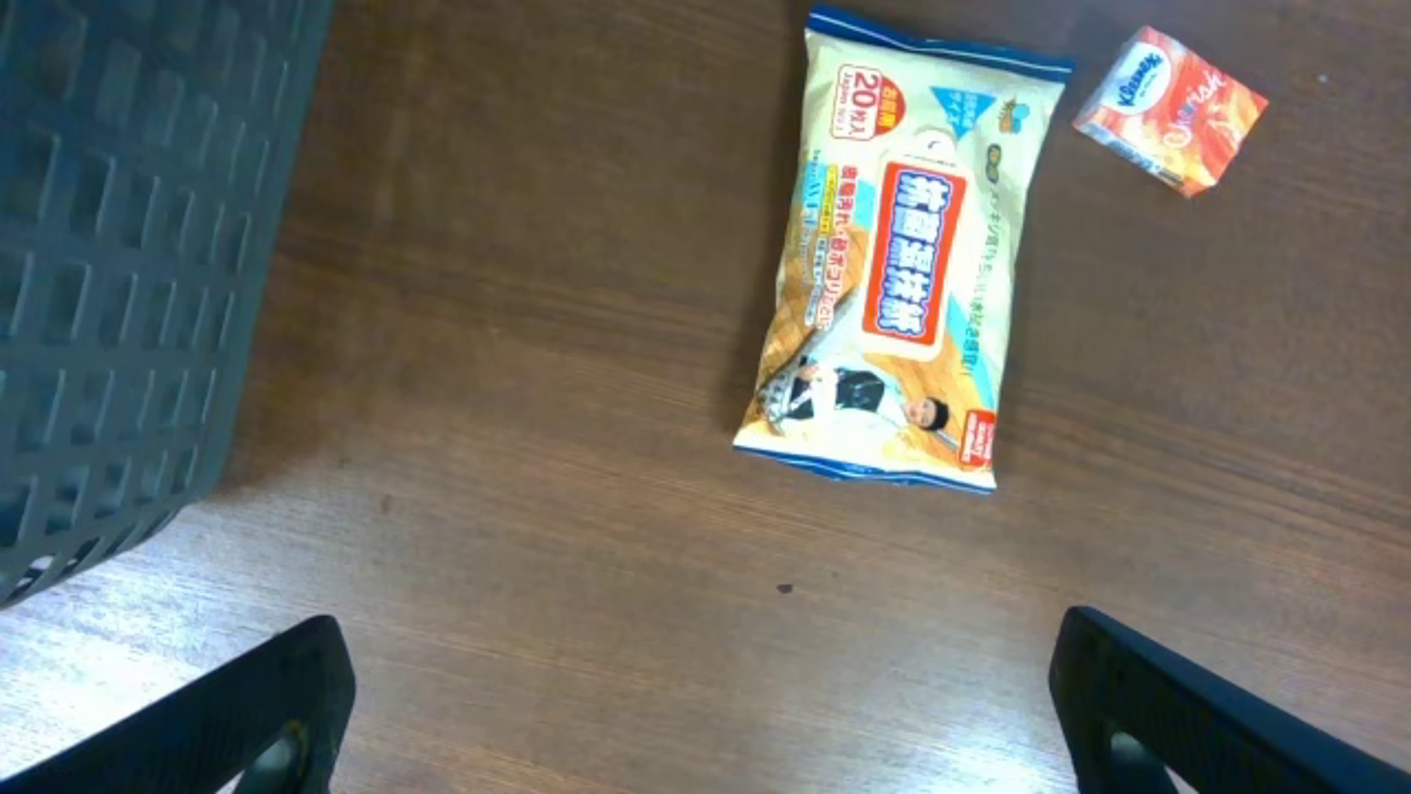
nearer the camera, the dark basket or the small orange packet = dark basket
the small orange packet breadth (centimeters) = 7.6
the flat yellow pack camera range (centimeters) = 34.9
